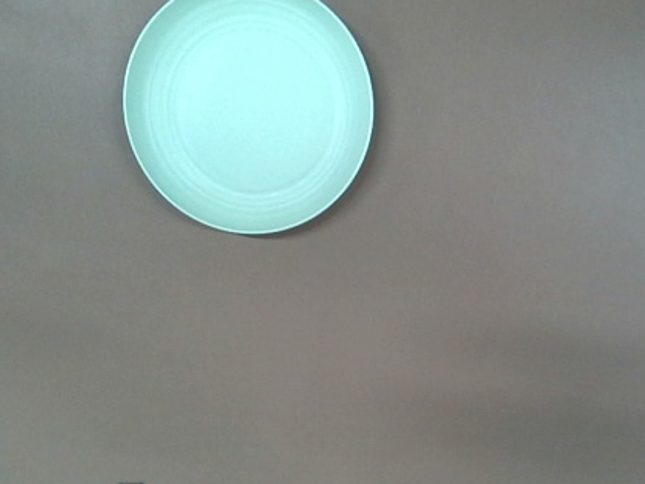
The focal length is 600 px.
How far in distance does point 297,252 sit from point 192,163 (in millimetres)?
130

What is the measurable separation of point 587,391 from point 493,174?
24.7 centimetres

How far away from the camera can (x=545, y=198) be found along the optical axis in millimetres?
568

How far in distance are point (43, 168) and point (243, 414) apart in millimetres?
311

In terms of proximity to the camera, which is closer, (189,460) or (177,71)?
(177,71)

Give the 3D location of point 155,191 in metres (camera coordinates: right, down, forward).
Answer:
(-0.160, -0.048, 0.592)

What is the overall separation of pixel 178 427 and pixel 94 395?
0.093 metres

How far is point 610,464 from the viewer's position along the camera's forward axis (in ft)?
1.957

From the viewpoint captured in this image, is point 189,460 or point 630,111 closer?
point 630,111

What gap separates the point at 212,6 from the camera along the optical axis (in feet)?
1.826

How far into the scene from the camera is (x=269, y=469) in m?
0.624

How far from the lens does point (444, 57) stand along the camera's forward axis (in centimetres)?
55.7

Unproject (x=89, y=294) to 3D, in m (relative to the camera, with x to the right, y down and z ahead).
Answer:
(-0.232, 0.053, 0.610)

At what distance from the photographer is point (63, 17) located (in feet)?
1.890

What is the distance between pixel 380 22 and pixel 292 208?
18.9 cm

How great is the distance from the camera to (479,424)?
0.601 metres

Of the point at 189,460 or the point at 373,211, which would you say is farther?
the point at 189,460

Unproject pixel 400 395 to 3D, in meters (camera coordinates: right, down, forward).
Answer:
(0.081, 0.159, 0.603)

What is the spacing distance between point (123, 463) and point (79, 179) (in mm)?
299

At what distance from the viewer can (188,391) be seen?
2.025ft

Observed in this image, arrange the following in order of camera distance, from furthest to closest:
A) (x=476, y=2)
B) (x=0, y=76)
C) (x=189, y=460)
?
1. (x=189, y=460)
2. (x=0, y=76)
3. (x=476, y=2)

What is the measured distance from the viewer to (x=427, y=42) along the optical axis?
55.7 centimetres

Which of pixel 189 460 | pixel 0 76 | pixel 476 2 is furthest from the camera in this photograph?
pixel 189 460
